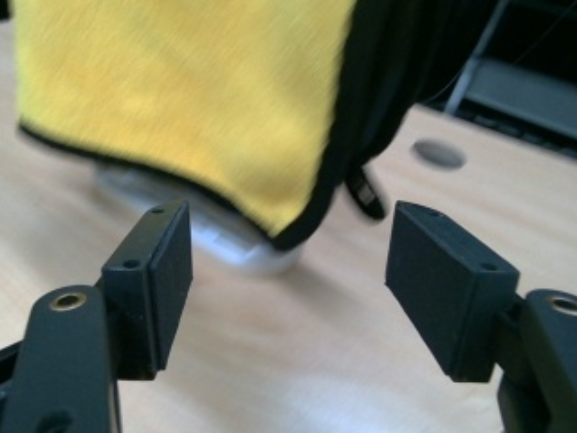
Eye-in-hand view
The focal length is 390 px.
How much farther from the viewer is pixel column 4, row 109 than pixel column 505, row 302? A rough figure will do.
Approximately 10 inches
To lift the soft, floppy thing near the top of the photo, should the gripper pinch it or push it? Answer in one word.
Pinch
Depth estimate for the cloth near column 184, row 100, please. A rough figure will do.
Approximately 8 inches
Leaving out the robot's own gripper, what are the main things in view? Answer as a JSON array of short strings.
["yellow cloth with black edging", "blurry white object", "light wooden surface"]
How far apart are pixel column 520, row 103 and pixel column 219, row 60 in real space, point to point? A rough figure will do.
Approximately 61 inches
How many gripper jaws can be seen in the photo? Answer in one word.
Two
